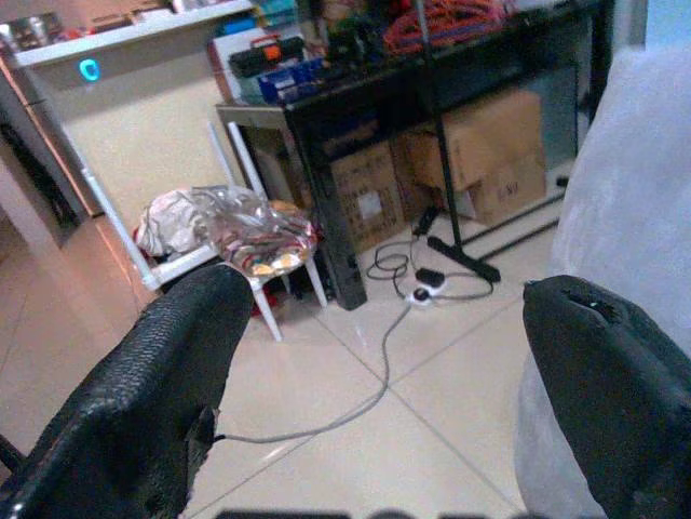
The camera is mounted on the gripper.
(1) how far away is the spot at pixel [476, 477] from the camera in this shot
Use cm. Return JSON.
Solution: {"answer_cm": 87.4}
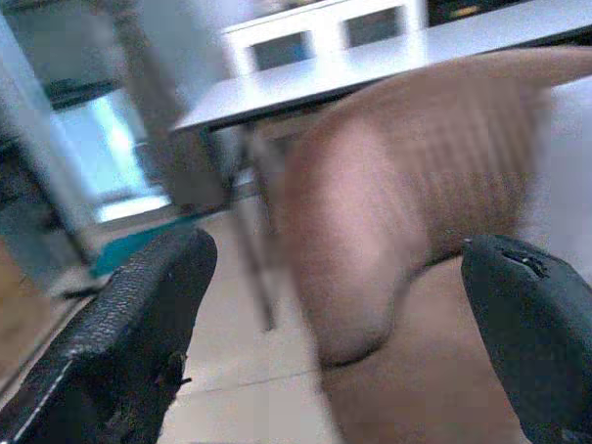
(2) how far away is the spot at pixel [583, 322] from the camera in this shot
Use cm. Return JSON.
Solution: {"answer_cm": 6.2}
